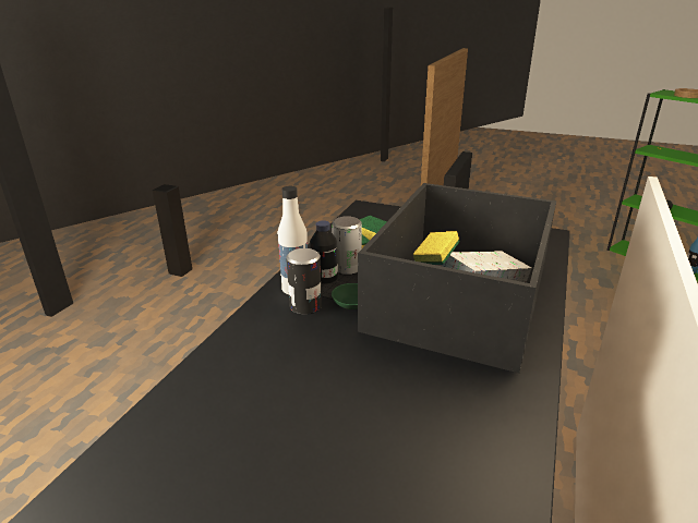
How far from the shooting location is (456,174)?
2.218 m

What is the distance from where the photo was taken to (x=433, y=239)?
1106mm

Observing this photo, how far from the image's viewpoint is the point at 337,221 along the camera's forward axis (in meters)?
1.144

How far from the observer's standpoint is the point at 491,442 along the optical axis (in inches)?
29.25

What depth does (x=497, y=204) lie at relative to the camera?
1.163 m

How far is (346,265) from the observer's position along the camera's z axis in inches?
45.67

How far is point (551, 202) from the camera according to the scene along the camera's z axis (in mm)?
1111

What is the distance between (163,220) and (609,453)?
82.07 inches

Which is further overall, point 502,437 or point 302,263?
point 302,263

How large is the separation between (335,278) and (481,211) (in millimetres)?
372

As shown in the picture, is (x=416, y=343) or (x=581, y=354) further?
(x=581, y=354)

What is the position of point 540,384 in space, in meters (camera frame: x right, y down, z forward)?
(0.318, 0.204, 0.852)

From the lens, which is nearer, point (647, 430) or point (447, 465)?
point (447, 465)

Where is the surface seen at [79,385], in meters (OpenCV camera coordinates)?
(-0.997, 0.457, 1.892)

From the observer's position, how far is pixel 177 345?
209.7 cm

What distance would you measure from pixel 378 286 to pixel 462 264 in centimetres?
22.9

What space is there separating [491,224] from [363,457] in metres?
0.668
